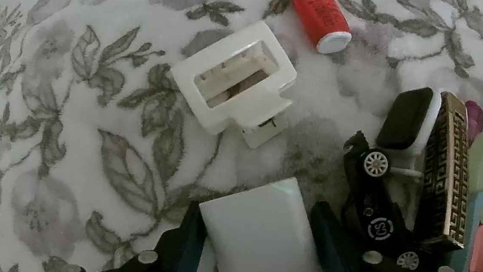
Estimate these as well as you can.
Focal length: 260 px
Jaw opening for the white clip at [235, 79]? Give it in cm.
5.0 cm
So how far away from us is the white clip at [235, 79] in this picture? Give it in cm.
14.1 cm
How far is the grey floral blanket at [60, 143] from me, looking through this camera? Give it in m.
0.135 m
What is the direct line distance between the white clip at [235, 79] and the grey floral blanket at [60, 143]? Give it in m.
0.121 m
